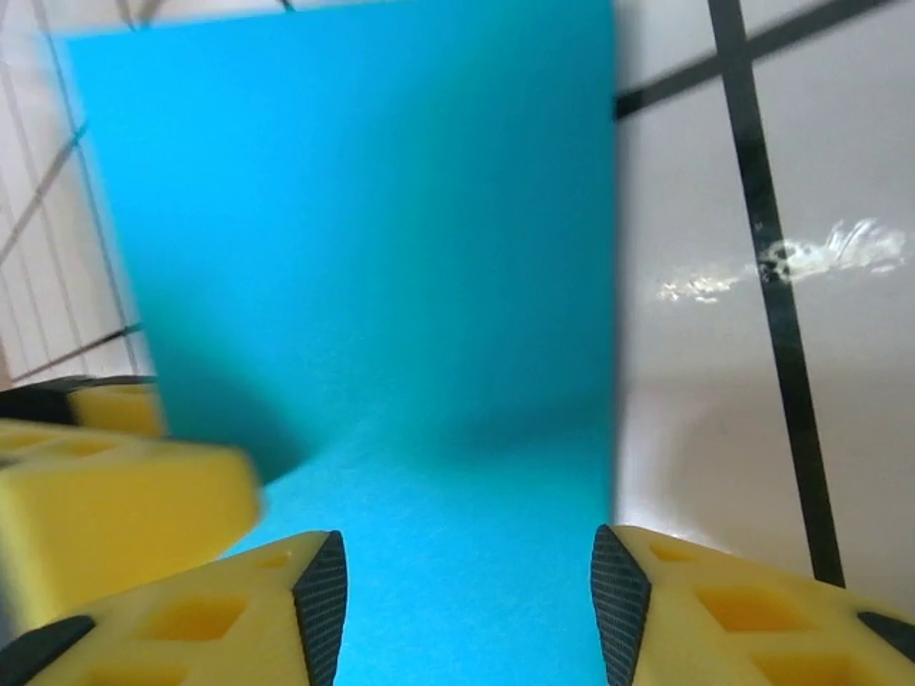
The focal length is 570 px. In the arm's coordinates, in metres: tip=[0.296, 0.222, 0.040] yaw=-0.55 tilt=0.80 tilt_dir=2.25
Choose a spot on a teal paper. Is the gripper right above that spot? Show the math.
Teal paper: at (360, 199)
Spot straight below the gripper: (574, 492)
Error right in the image ≈ -0.027 m
Error up in the image ≈ 0.058 m
Image right, in the arm's axes = (cos(yaw), sin(yaw)) = (cos(-0.55), sin(-0.55)) = (0.853, -0.523)
Image up, in the arm's axes = (-sin(yaw), cos(yaw)) = (0.523, 0.853)
Move = error right × image right + error up × image up = -0.027 × (0.853, -0.523) + 0.058 × (0.523, 0.853) = (0.007, 0.064) m
Target = tip + move = (0.296, 0.222) + (0.007, 0.064) = (0.303, 0.286) m
Length of the move = √(0.007² + 0.064²) = 0.064 m
Lined up (within 0.02 m)? 0.064 ≥ 0.02, so no
